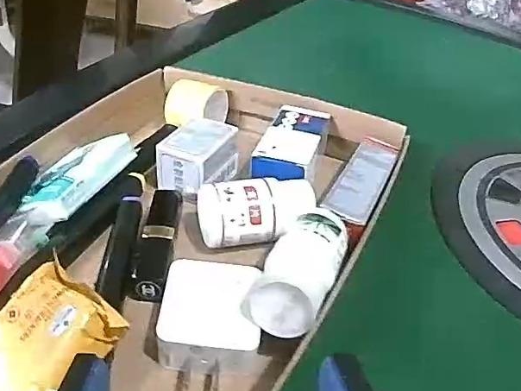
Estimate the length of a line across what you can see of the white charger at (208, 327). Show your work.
True span: about 5.9 cm
Opposite edges: (208, 261), (208, 388)
Span in the image = 388 - 261 = 127 px
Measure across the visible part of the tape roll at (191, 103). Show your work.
True span: about 4.7 cm
Opposite edges: (165, 101), (228, 107)
Span in the image = sqrt((228 - 165)^2 + (107 - 101)^2) = 63 px
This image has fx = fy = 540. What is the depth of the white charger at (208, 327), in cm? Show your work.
Distance = focal length * true span / span in the image = 540 * 5.9 / 127 = 25.1 cm
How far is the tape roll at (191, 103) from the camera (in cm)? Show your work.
Distance = focal length * true span / span in the image = 540 * 4.7 / 63 = 40.3 cm
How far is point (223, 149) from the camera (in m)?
0.327
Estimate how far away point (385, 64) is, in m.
0.521
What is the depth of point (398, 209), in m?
0.337
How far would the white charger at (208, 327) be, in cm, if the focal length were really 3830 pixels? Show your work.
Distance = focal length * true span / span in the image = 3830 * 5.9 / 127 = 177.9 cm
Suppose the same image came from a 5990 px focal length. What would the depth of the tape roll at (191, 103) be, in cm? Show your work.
Distance = focal length * true span / span in the image = 5990 * 4.7 / 63 = 446.9 cm
